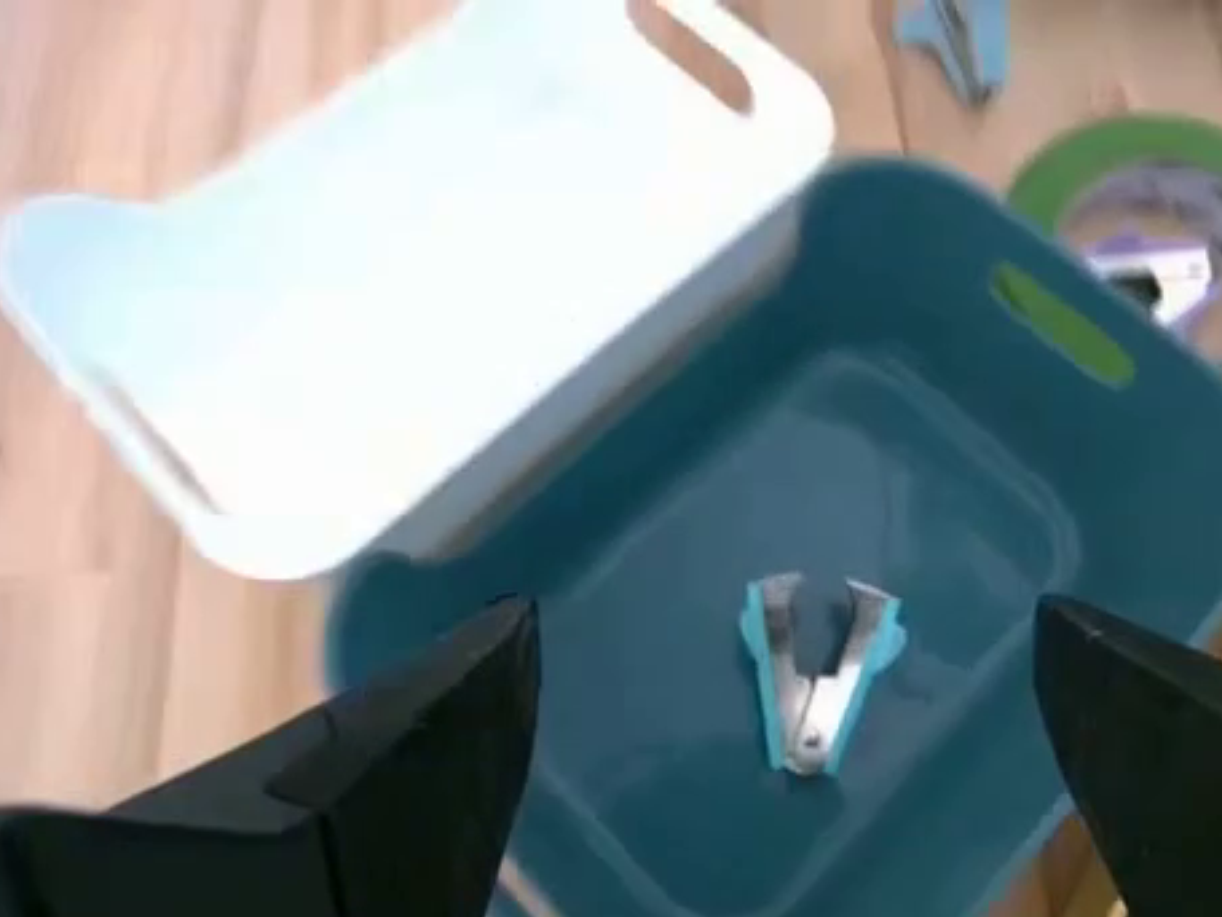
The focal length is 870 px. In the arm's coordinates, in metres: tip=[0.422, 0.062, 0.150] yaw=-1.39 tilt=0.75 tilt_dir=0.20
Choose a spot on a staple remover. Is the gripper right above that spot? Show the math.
Staple remover: at (826, 709)
Spot straight below the gripper: (769, 767)
Error right in the image ≈ 0.016 m
Error up in the image ≈ 0.014 m
Image right, in the arm's axes = (cos(yaw), sin(yaw)) = (cos(-1.39), sin(-1.39)) = (0.180, -0.984)
Image up, in the arm's axes = (-sin(yaw), cos(yaw)) = (0.984, 0.180)
Move = error right · image right + error up · image up = 0.016 · (0.180, -0.984) + 0.014 · (0.984, 0.180) = (0.017, -0.013) m
Goal = tip + move = (0.422, 0.062) + (0.017, -0.013) = (0.439, 0.049) m
Length of the move = √(0.017² + (-0.013)²) = 0.021 m
Lined up (within 0.02 m)? 0.021 ≥ 0.02, so no
